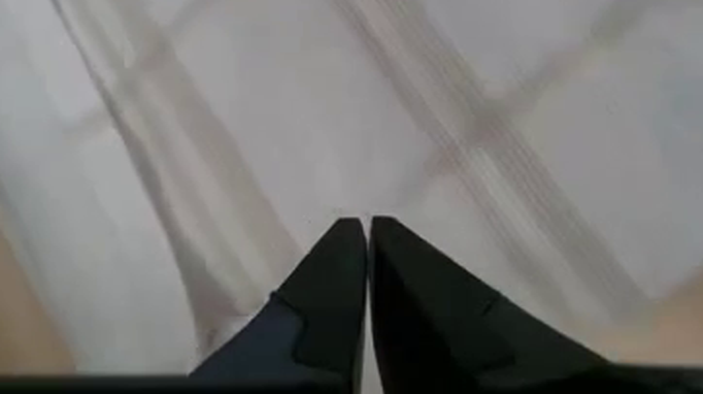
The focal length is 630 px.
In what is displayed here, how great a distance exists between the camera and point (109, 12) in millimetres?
194

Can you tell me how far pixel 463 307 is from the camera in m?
0.073

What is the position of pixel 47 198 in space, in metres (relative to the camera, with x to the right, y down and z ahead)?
(-0.105, 0.001, 0.210)

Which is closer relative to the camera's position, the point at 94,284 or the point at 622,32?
the point at 622,32

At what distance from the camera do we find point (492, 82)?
15.9 centimetres

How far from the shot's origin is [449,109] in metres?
0.164

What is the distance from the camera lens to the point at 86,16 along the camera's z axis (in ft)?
0.646

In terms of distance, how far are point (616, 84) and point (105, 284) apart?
164mm

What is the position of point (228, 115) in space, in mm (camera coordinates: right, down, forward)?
(-37, -24, 184)

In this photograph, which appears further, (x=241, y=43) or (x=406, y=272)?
(x=241, y=43)

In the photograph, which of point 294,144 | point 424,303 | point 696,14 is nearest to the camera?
point 424,303

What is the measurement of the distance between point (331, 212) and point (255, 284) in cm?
3.3

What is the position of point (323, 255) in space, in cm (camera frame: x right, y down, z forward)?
(-0.4, 0.8, 8.7)

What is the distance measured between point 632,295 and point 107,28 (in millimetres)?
170

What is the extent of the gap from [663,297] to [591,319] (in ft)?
0.055

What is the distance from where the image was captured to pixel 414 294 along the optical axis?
0.253ft

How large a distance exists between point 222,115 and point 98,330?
8.7 cm

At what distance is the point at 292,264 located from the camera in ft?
0.602

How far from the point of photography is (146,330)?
203 mm

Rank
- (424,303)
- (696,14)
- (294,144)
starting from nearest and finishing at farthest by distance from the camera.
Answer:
(424,303) < (696,14) < (294,144)

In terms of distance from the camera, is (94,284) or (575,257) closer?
(575,257)

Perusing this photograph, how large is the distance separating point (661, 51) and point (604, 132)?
2.2cm

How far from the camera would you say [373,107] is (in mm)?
170
